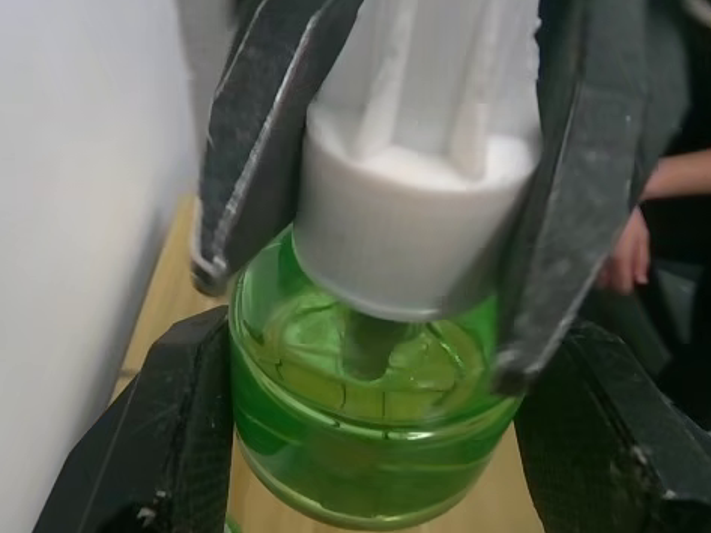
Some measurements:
| sensor-to-green bottle at (366, 421) distance | 70 millimetres |
| the point at (573, 146) camera range | 62 millimetres |
| measured distance the green bottle at (366, 421) to the point at (573, 146) | 38 millimetres |
| the point at (211, 132) depth estimate | 61 millimetres |
| estimated depth of the point at (223, 457) | 77 millimetres |
| the point at (134, 222)/the point at (314, 23) closer to camera | the point at (314, 23) |
| measured distance the point at (223, 457) to the point at (427, 295) | 36 millimetres |
